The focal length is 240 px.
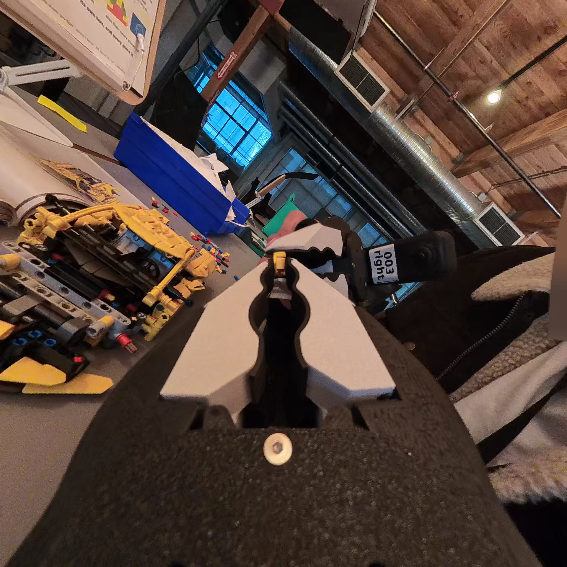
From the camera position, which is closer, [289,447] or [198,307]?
[289,447]

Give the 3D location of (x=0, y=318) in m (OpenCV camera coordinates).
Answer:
(-0.143, 0.018, 0.120)

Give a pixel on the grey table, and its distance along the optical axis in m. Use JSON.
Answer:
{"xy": [45, 444], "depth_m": 0.115}

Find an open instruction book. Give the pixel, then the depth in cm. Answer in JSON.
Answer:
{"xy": [27, 171], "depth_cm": 21.0}

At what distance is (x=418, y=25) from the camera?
257.7 cm

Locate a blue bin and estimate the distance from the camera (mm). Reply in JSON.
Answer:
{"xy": [171, 177], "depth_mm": 521}

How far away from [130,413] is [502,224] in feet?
13.667

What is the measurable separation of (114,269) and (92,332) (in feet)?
0.162

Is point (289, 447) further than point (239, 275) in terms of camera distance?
No

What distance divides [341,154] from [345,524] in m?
5.716

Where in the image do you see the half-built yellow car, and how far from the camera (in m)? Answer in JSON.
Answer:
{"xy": [101, 261], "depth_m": 0.175}

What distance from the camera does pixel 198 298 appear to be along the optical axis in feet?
1.057

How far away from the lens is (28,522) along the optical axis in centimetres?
9.5

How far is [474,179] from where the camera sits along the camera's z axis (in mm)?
3558

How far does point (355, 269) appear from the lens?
237 mm

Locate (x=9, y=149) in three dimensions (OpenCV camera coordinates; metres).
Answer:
(-0.249, -0.122, 0.217)

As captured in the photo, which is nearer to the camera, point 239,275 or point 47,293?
point 47,293

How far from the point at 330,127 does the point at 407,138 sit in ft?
7.296

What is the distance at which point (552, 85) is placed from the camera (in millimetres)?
2166

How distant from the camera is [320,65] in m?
2.936

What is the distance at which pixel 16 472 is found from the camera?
4.03 inches
